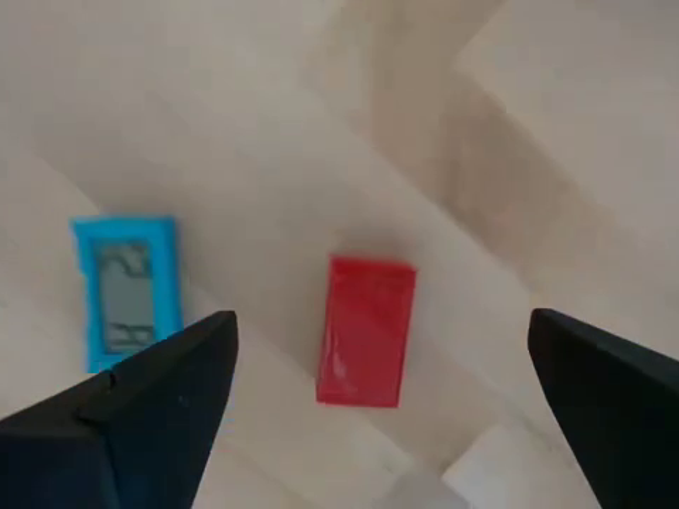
What's the range from the camera to pixel [177, 115]? [mm] Digits only. -> 186
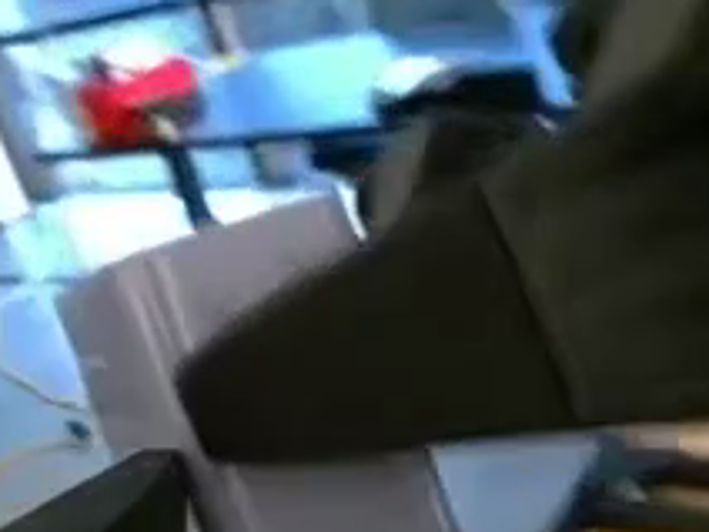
What's the range from the camera to pixel [68, 242]? [mm] Digits only. -> 4959
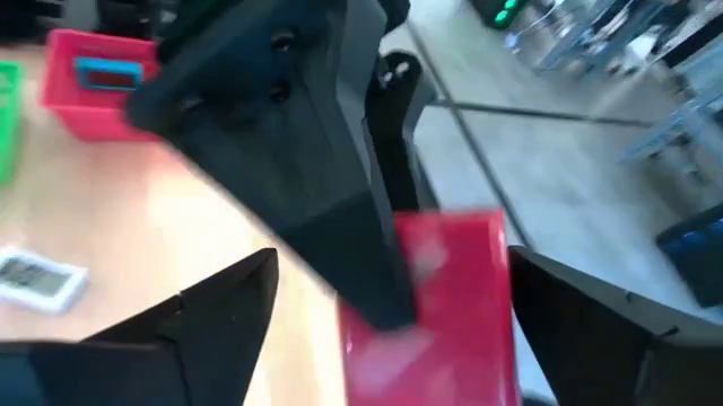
What's the range from the camera to pixel [458, 377]? [mm] Digits only. -> 96
